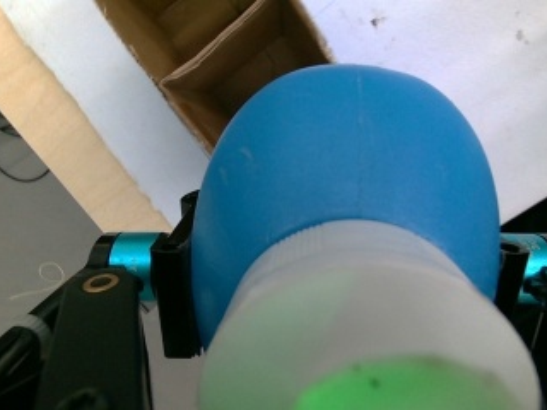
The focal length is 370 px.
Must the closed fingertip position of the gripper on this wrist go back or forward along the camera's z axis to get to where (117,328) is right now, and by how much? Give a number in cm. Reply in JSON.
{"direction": "back", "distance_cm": 4.2}

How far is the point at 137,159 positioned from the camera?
42.1 centimetres

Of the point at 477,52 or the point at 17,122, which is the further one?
the point at 17,122

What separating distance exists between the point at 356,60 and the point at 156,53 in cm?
19.7

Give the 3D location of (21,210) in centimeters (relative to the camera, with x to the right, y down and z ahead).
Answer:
(-79.0, 1.9, 119.0)

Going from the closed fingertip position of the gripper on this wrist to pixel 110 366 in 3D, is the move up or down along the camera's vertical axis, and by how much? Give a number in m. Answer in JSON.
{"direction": "down", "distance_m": 0.019}

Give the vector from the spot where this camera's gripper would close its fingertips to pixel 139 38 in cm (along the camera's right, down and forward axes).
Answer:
(-10.8, -12.5, 15.0)

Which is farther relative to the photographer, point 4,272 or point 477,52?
point 4,272

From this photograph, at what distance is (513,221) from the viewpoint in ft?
1.586

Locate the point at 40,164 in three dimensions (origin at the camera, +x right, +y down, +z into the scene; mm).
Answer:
(-710, -122, 1154)

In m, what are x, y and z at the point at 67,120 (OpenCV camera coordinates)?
(-0.233, -0.096, 0.429)

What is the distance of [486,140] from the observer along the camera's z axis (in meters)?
0.382

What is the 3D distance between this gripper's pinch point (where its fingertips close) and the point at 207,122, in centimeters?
19.1

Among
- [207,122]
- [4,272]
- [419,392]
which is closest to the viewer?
[419,392]

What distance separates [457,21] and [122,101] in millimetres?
356

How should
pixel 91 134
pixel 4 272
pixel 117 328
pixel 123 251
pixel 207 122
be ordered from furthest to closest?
pixel 4 272, pixel 91 134, pixel 207 122, pixel 123 251, pixel 117 328

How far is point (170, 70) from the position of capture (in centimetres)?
29.1

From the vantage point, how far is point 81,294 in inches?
3.16

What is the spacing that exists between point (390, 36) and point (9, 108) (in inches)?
16.71

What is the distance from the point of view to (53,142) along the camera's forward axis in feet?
1.433

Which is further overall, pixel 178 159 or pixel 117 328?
pixel 178 159

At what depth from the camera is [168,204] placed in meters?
0.431

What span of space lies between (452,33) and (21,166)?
1.240 m

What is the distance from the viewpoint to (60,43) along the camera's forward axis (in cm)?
39.8

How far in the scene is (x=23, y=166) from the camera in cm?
115.8

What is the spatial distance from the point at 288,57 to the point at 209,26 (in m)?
0.086

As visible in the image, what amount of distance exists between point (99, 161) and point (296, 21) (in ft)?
0.981
